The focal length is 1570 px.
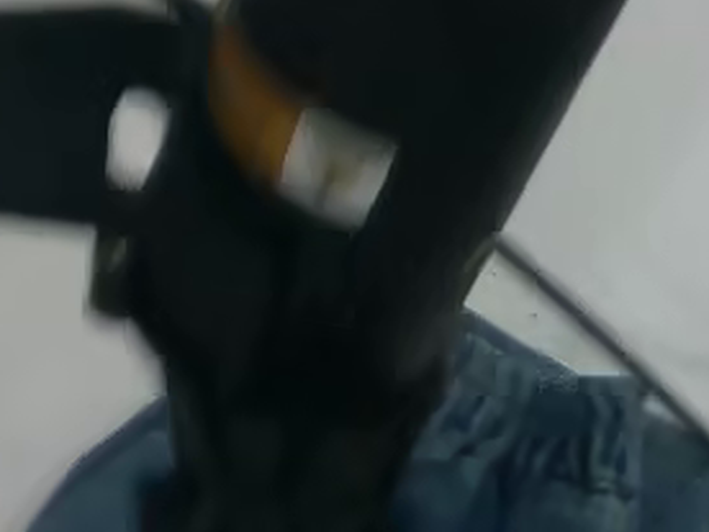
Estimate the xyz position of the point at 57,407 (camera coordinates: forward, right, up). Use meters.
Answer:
(0.652, -0.119, -0.058)

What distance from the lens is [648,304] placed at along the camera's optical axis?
66.0cm

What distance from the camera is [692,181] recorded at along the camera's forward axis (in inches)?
27.19

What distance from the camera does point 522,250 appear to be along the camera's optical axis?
26.61 inches

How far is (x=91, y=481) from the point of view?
1.935 feet

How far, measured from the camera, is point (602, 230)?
0.680 m

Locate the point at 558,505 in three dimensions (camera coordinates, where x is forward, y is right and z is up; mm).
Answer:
(555, 73, -85)

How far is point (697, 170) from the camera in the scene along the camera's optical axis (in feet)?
2.276

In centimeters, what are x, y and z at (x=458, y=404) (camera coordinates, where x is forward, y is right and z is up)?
(58.4, 3.8, -5.2)

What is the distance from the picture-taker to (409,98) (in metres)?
0.284

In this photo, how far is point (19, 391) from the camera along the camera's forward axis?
0.656 metres

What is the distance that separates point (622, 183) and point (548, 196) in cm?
3.4

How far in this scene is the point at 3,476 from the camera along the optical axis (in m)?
0.636
